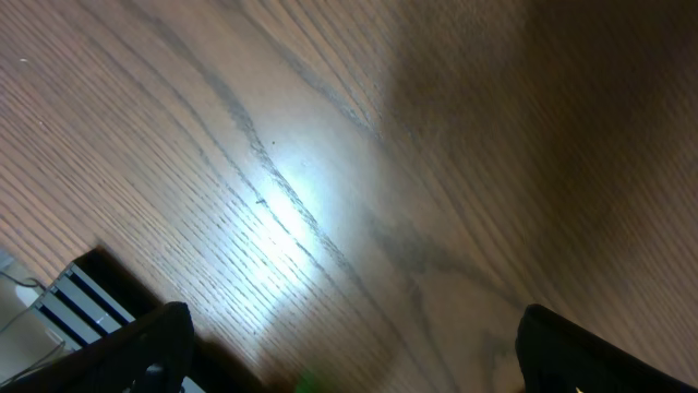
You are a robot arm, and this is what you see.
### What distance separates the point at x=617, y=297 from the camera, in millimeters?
229 mm.

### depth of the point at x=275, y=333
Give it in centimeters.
25.9 cm.

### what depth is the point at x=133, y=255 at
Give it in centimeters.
25.1 cm.

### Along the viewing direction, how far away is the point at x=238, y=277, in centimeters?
24.9 cm.

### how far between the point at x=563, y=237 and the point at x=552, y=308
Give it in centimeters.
5.1 cm.

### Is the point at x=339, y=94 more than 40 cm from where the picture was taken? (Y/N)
N.

